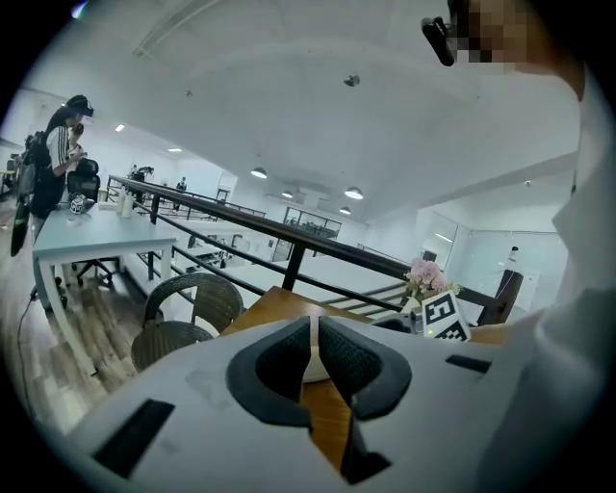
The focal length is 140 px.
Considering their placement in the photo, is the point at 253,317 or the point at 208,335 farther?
the point at 208,335

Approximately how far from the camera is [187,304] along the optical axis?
884 mm

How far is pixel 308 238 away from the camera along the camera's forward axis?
705 millimetres

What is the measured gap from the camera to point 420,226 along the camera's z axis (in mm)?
2838

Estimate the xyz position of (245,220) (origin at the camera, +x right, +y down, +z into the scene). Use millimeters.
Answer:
(-352, -132, 739)

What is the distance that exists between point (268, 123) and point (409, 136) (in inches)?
132.37

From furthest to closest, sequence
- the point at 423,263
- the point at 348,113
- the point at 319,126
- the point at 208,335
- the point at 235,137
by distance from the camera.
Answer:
the point at 235,137 → the point at 319,126 → the point at 348,113 → the point at 208,335 → the point at 423,263

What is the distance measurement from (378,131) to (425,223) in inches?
89.62

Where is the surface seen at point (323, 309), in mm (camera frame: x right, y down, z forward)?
(55, 285, 615)

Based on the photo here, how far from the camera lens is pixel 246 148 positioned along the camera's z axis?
165.61 inches

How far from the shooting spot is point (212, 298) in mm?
649

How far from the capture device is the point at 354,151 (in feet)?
11.32

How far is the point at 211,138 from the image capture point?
3.08 metres

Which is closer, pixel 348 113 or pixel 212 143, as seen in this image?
pixel 348 113

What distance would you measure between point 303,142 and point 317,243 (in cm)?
413.1

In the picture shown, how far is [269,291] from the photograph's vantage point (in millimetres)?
620

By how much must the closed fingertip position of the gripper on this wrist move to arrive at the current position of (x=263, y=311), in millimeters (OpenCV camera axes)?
(-176, 178, 360)

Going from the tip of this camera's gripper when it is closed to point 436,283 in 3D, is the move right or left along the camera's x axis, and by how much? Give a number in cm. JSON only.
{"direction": "right", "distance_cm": 35.4}

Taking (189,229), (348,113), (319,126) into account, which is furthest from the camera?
(319,126)

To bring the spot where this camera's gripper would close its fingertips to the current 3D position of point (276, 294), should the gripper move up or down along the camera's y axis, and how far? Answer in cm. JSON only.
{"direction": "down", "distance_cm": 16.2}

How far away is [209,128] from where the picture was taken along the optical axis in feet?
9.15

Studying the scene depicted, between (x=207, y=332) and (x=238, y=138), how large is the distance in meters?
5.15

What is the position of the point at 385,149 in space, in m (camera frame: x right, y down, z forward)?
(1.793, -2.325, 2.940)

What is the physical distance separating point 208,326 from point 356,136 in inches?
160.94

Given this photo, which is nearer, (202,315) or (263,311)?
(263,311)

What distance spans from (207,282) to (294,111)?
145.45 inches

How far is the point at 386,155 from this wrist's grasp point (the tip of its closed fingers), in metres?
4.25
